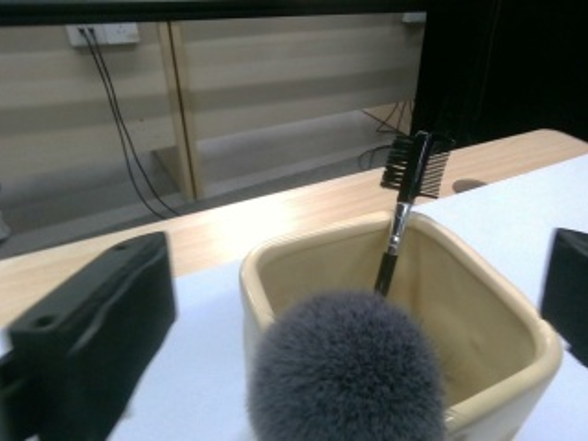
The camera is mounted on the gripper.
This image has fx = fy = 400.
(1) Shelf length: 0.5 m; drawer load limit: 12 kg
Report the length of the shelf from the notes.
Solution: The shelf is 0.5 m long.
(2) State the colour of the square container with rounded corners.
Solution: The container is cream.
(3) Which is the closer of the two, the surface at (370,153) or the surface at (289,45)?
Solution: surface at (289,45)
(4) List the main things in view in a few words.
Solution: Cream container, fluffy brush, small comb-brush, gripper fingers, desk, cables
(5) Give me the direct distance from the surface at (206,379) to the surface at (370,153). Use mm.
Solution: 1791
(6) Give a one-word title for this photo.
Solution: Brushes
(7) Estimate how far the cup located at (482,313) lies from the surface at (447,278) in the physical scene. Use mm.
Solution: 19
(8) Estimate the camera's range to the cup located at (482,313). Use mm.
Solution: 137
